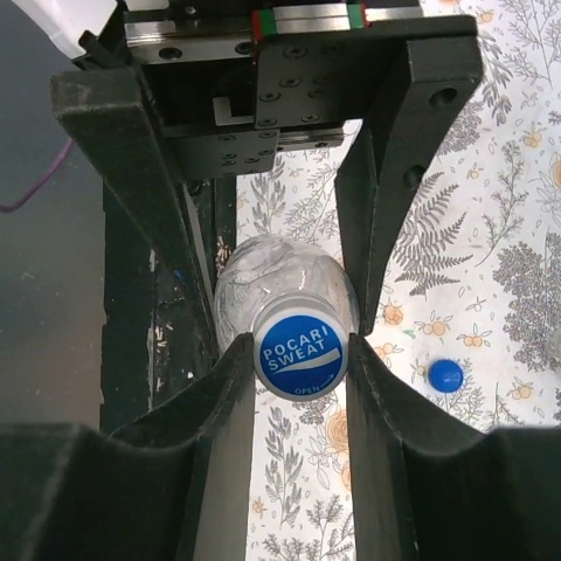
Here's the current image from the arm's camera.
Camera-to-bottle at <314, 321> range (m)?
0.136m.
Distance, the blue cap at <444, 374> to the bottle at <314, 321> (m)?
0.314m.
I'm wondering whether the blue cap at <444, 374> is less wide than 0.07m. Return a boolean.
True
